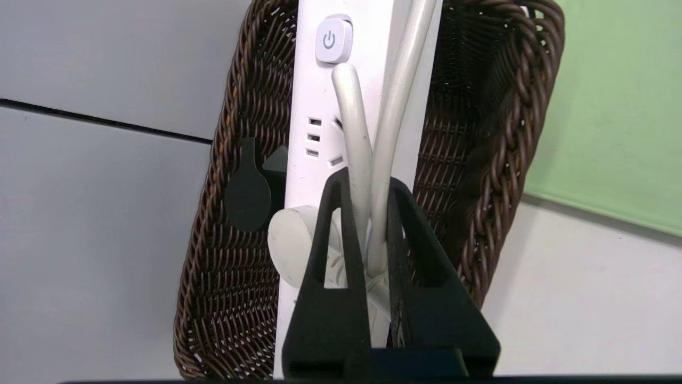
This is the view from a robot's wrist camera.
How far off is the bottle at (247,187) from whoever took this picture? 0.176 meters
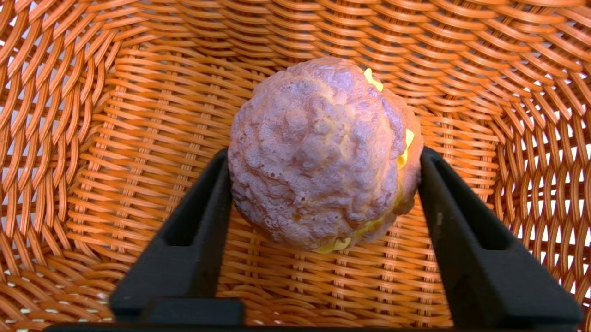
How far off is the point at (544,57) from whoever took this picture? 0.144 meters
